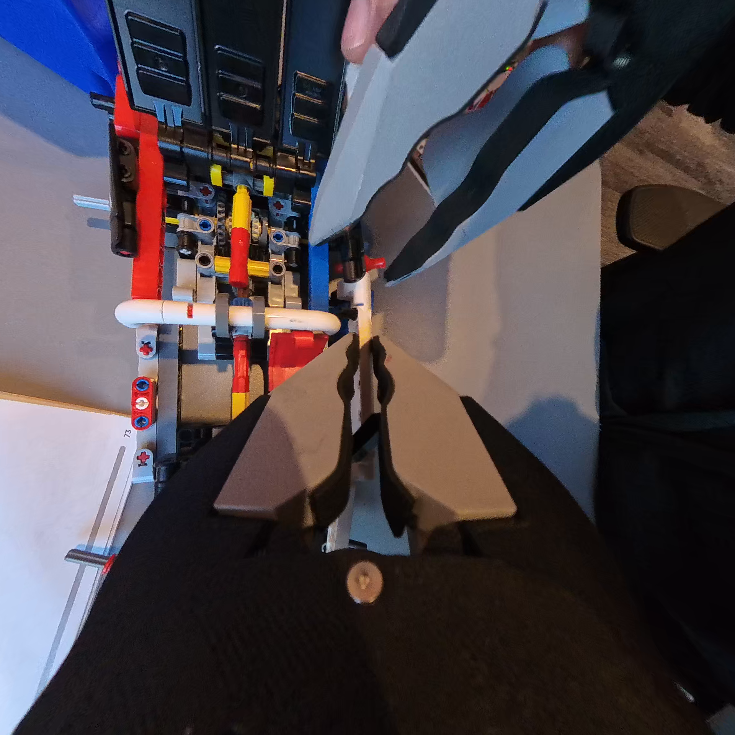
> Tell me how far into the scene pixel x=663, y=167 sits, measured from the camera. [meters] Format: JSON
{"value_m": 1.572}
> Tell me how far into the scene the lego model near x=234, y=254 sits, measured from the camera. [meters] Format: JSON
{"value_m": 0.128}
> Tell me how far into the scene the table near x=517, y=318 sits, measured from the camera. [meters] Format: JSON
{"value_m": 0.245}
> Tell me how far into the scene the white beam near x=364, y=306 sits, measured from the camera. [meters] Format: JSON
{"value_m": 0.144}
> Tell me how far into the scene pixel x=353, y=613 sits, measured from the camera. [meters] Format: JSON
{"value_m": 0.047}
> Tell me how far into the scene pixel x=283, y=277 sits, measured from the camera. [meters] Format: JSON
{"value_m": 0.146}
